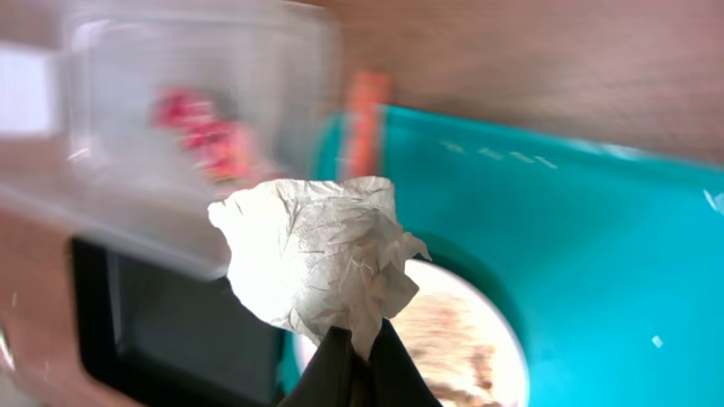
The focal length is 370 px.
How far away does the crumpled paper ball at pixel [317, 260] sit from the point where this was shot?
9.0cm
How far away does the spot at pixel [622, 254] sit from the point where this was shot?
23.4cm
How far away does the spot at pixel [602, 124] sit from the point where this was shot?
22.6cm
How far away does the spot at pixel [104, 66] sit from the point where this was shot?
36.6cm
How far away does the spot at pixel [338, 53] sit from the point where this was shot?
28.0cm
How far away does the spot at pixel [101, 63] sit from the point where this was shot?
36.7cm
